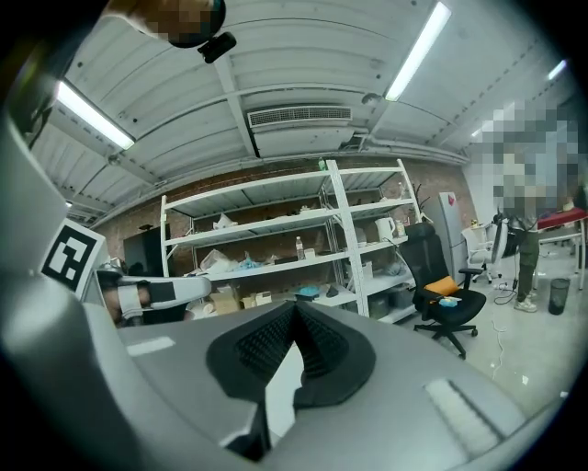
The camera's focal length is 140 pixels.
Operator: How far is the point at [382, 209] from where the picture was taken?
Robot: 1.64 metres
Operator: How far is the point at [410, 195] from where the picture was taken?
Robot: 1.37 metres
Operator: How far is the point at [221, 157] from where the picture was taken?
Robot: 2.04 metres
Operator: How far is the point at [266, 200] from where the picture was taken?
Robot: 1.82 metres
